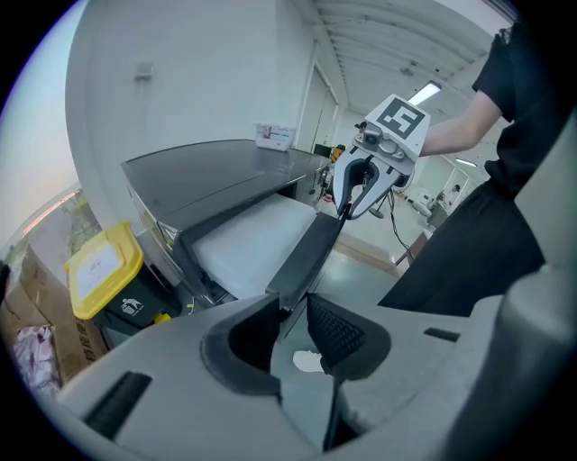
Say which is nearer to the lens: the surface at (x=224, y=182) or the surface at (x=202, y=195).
The surface at (x=202, y=195)
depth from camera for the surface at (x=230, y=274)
122 millimeters
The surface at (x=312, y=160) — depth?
413 millimeters
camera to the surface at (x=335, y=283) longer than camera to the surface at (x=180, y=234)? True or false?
True
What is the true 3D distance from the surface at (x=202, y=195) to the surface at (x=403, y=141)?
273 millimeters
